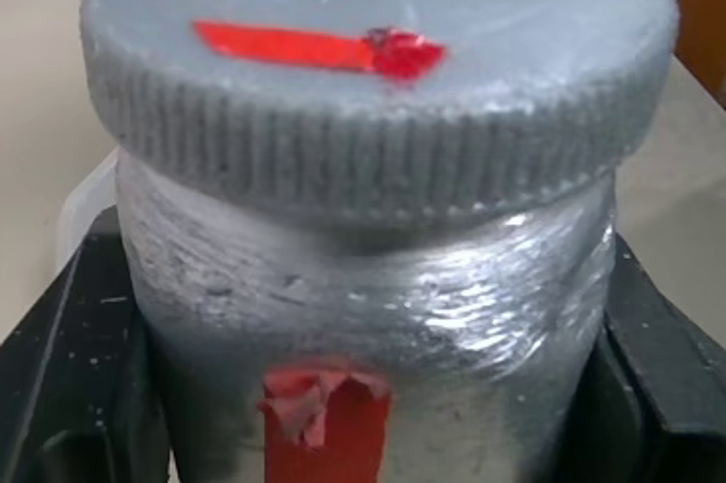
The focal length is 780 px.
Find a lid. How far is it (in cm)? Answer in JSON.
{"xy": [553, 22], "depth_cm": 5.8}
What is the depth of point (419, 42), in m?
0.057
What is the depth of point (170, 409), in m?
0.071
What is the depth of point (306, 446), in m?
0.061
